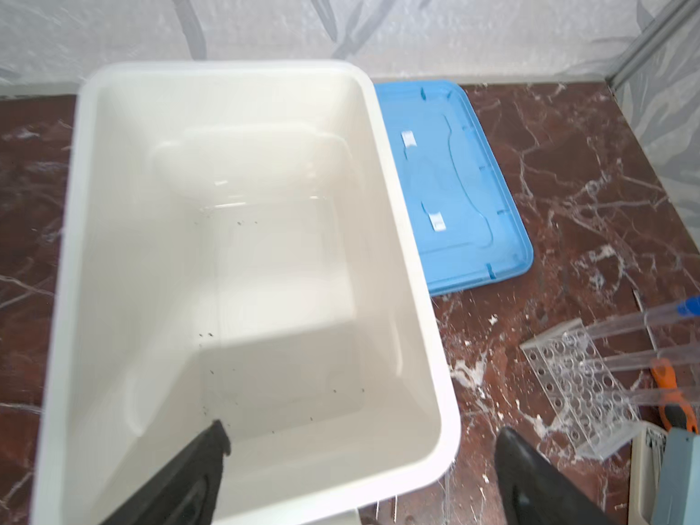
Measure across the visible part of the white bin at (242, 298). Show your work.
True size ≈ 23.9 cm
Edges: (56, 304), (429, 301)
Apparent size = √((429 - 56)² + (304 - 301)²) = 373 px
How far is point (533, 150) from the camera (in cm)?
52.6
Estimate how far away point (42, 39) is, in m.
0.403
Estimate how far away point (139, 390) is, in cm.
23.2
